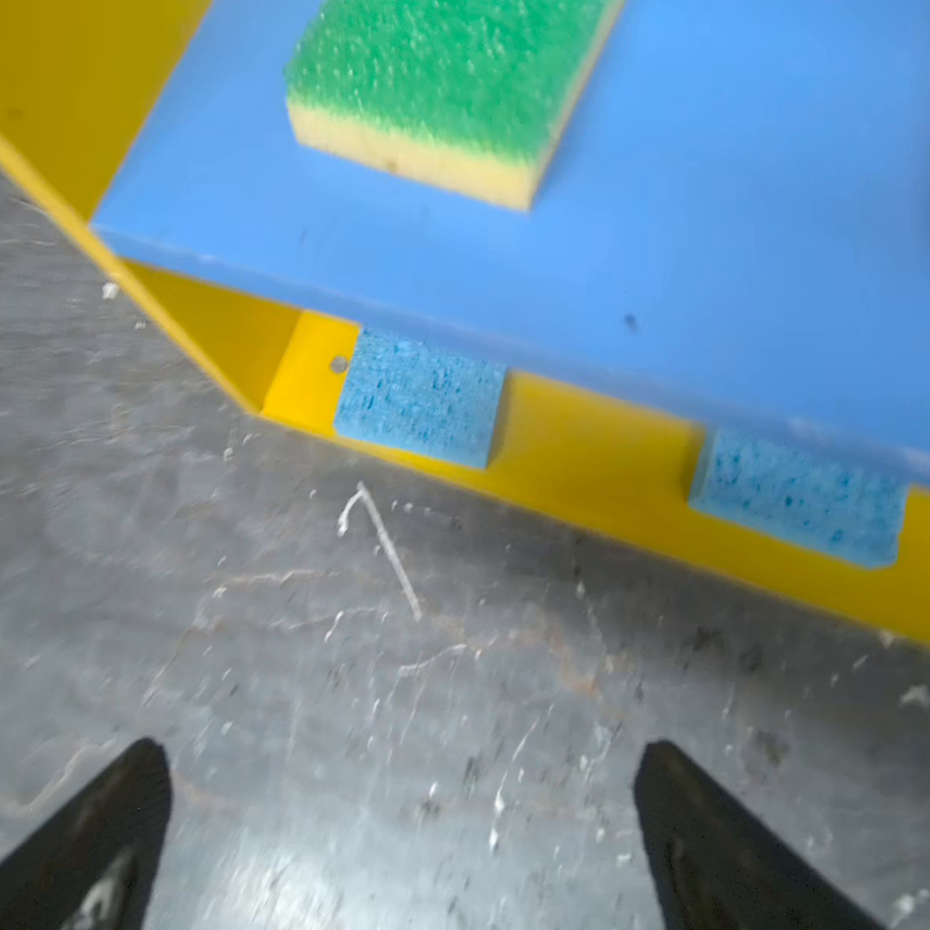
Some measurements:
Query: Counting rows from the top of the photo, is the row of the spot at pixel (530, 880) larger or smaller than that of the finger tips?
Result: Larger
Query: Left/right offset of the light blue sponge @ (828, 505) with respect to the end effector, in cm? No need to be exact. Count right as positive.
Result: 18
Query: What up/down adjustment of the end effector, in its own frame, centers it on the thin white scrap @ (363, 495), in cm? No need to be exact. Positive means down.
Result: 5
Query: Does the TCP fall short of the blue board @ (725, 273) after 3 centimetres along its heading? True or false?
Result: True
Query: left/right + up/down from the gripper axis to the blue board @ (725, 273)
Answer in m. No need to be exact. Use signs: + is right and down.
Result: 0.08, -0.07
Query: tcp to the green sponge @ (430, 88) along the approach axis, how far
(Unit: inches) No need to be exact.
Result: 3
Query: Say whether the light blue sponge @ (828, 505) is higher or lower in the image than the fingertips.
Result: Higher
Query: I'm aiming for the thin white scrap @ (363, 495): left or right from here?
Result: left
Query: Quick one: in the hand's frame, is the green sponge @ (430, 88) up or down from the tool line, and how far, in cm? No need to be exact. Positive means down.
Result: -11
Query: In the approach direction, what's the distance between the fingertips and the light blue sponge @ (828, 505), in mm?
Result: 122
